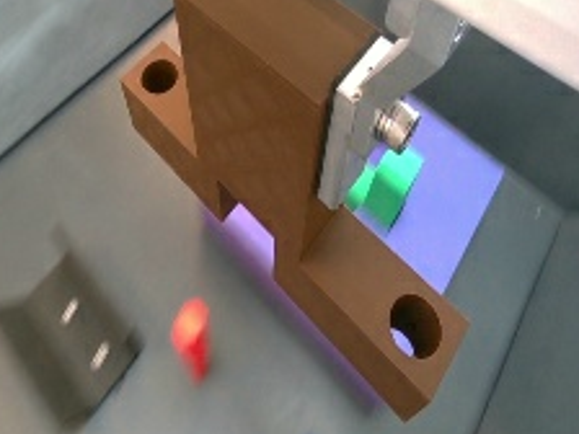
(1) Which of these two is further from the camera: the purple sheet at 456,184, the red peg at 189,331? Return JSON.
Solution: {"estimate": "purple sheet"}
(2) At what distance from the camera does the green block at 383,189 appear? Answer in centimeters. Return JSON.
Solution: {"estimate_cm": 36.9}
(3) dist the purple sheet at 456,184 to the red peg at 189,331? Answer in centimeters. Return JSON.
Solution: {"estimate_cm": 30.0}
